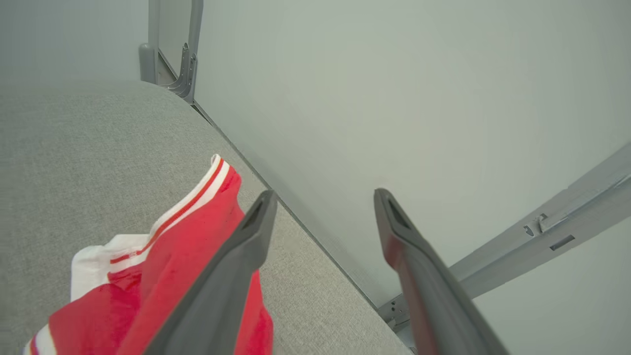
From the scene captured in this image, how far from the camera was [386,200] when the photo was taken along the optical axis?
9.9 centimetres

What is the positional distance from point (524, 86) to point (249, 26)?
22.86 inches

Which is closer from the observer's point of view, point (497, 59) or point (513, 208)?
point (497, 59)

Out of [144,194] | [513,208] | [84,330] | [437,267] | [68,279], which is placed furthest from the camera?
[513,208]

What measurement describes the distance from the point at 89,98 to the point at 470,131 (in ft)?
1.862

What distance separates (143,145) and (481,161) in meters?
0.491

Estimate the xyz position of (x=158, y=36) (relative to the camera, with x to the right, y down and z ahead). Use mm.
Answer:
(-496, -441, 749)

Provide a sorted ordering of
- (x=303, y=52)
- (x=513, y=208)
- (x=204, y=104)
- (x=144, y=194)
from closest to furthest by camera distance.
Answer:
(x=144, y=194)
(x=513, y=208)
(x=303, y=52)
(x=204, y=104)

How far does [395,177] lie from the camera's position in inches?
18.72

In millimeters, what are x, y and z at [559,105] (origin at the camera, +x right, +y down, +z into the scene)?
(325, -93, 309)

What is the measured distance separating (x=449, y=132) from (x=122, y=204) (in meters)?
0.455

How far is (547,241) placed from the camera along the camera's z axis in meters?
0.359

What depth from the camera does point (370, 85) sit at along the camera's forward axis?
0.456 meters

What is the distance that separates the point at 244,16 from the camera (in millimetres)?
596

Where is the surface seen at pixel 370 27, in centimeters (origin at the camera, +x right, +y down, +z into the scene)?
(9.8, -26.3, 42.7)

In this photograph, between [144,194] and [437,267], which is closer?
[437,267]

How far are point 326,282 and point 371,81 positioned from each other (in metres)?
0.357

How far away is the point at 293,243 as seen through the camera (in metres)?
0.318

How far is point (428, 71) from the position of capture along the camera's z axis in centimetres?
39.2

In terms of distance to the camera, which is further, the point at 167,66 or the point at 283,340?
the point at 167,66

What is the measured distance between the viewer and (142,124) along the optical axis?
0.336 meters

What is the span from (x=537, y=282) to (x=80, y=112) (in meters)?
0.721

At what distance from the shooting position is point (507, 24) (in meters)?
0.318
